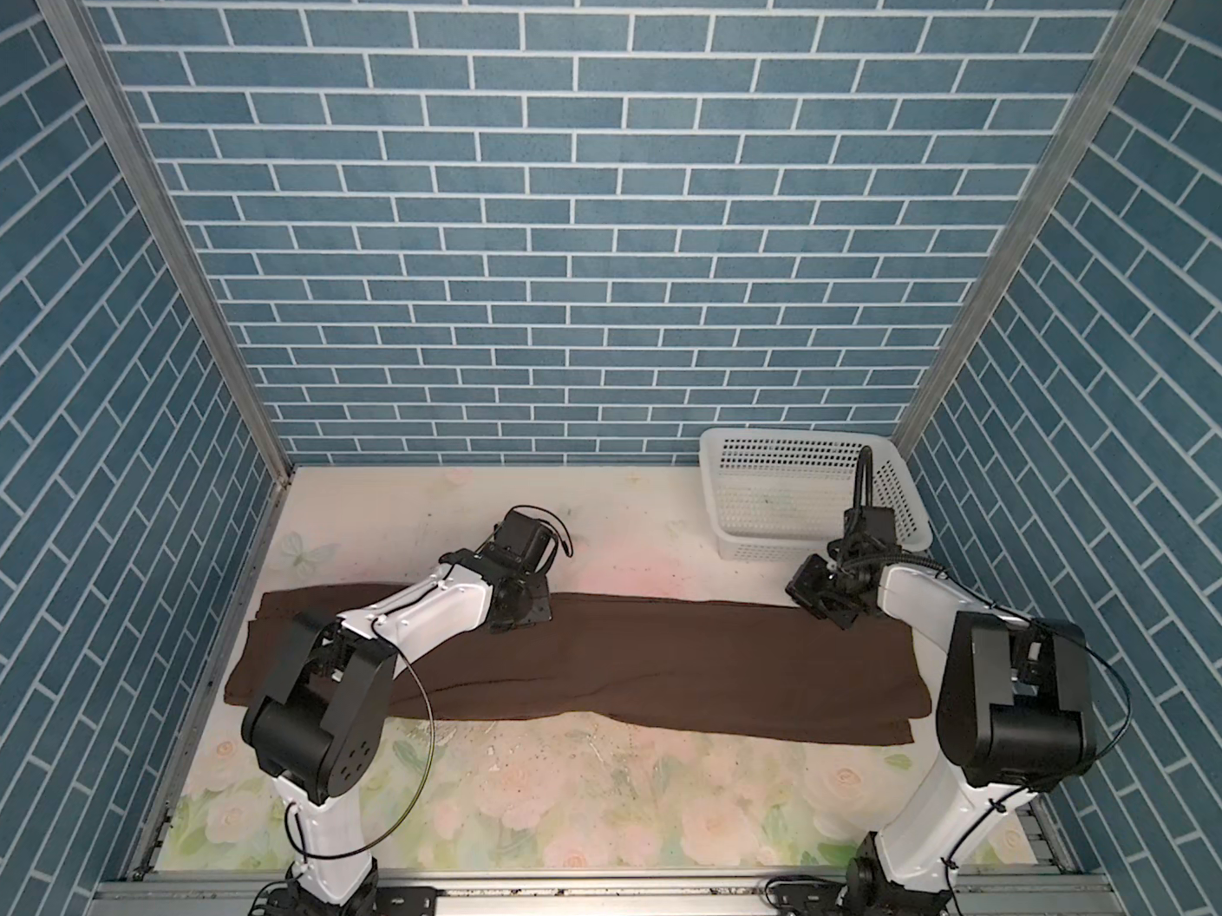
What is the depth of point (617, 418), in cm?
118.5
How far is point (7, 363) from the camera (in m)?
0.646
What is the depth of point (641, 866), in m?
0.797
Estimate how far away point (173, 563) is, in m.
0.932
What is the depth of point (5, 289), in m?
0.645
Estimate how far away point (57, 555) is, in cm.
71.0
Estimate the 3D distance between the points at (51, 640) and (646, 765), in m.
0.729
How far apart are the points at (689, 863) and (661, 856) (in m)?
0.035
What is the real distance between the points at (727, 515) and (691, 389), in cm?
23.5
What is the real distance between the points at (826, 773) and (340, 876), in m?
0.627
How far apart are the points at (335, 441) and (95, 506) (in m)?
0.492
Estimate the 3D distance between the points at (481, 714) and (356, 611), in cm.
38.9
